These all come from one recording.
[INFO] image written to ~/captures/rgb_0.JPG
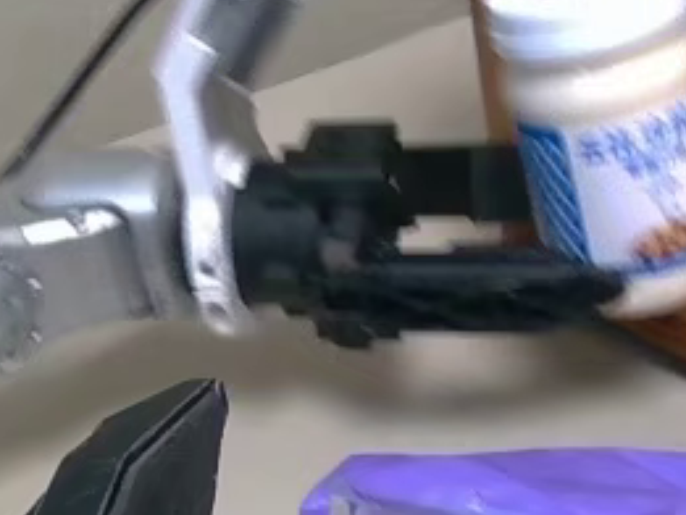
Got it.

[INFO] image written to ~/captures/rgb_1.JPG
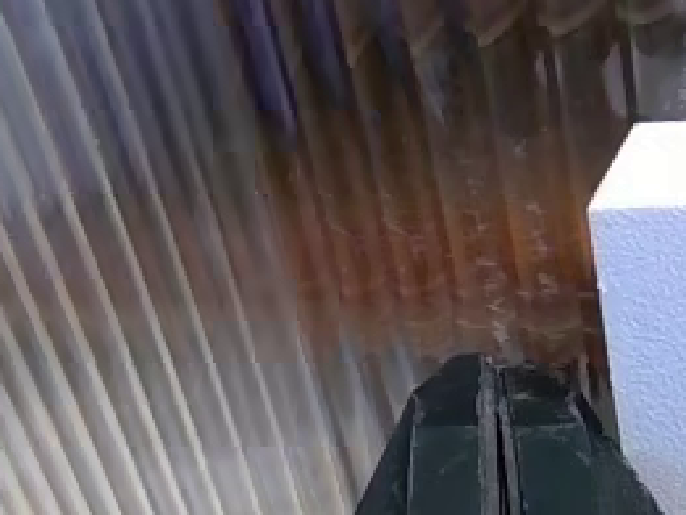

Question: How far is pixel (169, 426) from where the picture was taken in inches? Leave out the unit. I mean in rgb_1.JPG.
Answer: 7.6

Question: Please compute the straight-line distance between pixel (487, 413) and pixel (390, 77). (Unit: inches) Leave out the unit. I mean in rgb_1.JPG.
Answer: 2.0

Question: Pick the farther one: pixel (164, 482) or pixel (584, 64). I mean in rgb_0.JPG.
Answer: pixel (584, 64)

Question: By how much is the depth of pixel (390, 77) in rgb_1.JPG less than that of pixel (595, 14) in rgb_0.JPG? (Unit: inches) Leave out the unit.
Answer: 5.4

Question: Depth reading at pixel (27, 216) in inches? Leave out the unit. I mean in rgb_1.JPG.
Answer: 7.3

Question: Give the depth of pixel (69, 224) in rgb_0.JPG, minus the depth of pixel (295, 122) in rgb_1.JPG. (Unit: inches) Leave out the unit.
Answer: 6.7

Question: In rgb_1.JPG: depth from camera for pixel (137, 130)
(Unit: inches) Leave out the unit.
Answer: 6.4

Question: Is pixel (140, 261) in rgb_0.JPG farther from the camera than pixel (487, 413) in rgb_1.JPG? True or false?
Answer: True

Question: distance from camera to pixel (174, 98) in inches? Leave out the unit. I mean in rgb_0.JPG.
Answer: 12.1

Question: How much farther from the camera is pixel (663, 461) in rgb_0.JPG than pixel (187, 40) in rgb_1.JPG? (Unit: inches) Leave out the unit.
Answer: 3.6

